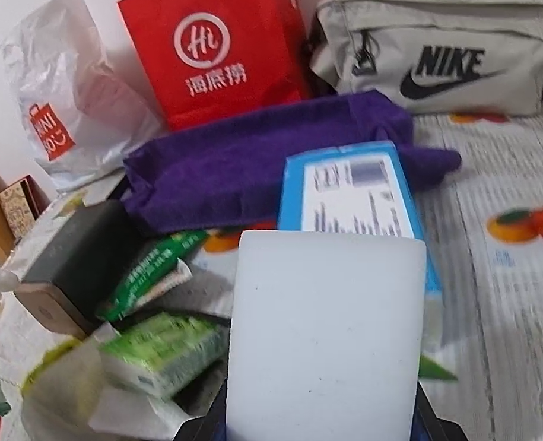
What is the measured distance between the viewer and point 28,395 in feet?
0.658

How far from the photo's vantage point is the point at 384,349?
0.268ft

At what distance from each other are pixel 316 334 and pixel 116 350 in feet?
0.509

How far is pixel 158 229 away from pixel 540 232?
351 mm

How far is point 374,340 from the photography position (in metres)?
0.083

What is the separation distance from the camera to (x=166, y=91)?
546 millimetres

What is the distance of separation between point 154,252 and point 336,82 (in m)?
0.350

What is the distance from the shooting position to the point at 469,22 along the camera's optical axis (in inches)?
14.78

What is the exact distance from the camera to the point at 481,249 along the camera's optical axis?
0.240m

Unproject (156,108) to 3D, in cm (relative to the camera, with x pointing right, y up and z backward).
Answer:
(-20.4, 20.3, -60.6)

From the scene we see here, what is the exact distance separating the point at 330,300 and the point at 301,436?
0.118ft

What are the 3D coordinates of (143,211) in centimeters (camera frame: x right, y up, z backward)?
(-12.9, 1.4, -35.7)

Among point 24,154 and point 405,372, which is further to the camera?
point 24,154

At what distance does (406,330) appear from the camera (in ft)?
0.268

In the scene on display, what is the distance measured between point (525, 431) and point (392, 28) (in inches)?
17.87

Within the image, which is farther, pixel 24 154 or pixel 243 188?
pixel 24 154

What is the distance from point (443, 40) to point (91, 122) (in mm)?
506

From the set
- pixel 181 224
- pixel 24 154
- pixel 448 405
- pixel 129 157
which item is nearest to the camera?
pixel 448 405

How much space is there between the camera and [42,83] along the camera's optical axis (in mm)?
468

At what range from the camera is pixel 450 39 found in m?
0.386

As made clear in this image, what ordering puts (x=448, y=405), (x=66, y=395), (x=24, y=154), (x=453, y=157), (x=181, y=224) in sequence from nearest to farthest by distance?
(x=448, y=405) → (x=66, y=395) → (x=453, y=157) → (x=181, y=224) → (x=24, y=154)

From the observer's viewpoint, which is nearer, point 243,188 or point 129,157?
point 243,188

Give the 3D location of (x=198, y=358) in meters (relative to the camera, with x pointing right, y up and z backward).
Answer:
(-0.045, -0.080, -0.203)
